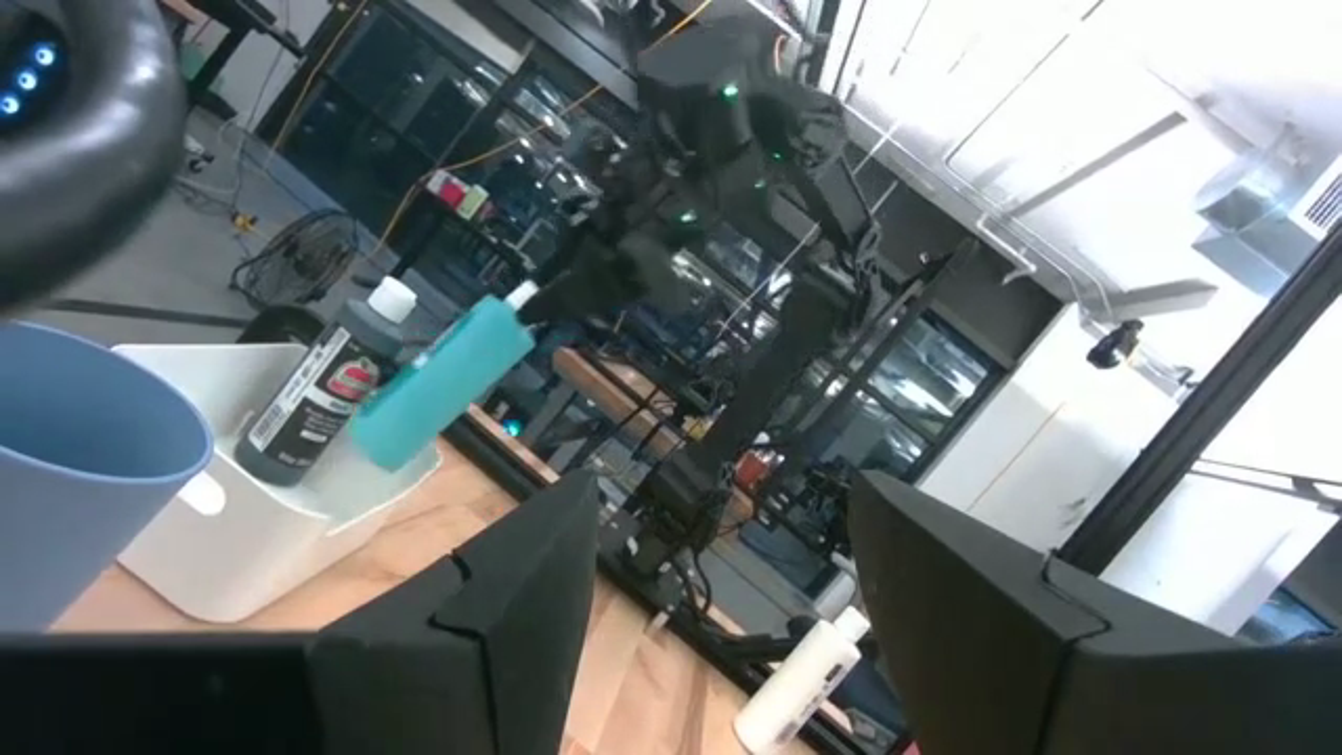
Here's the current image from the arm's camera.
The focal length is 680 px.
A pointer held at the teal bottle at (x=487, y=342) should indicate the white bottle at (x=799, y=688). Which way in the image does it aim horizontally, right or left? right
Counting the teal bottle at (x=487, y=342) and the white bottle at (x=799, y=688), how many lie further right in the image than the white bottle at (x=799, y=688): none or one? none
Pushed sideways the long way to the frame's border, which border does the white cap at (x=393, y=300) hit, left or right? right
